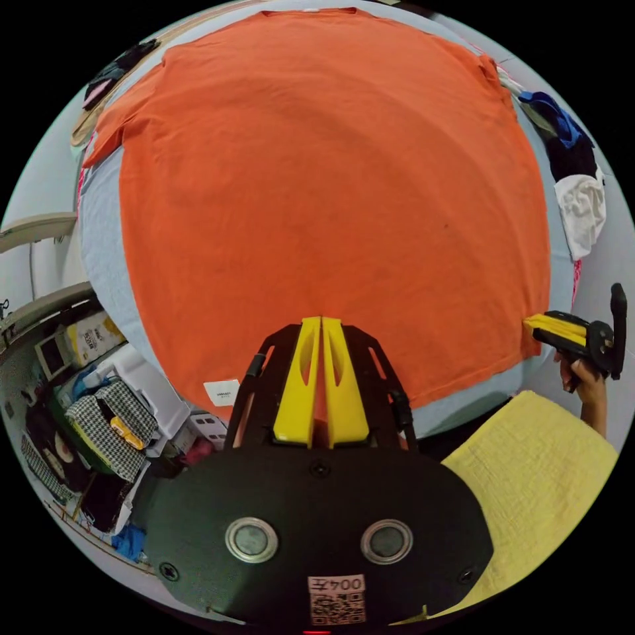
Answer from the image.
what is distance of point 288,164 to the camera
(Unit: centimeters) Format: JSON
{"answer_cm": 17.8}
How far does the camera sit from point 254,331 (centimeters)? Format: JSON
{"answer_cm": 24.7}
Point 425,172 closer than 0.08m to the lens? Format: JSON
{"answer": false}
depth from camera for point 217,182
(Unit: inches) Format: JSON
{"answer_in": 7.0}
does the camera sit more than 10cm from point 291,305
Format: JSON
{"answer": true}
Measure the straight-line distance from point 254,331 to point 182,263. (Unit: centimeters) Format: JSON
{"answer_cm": 14.4}
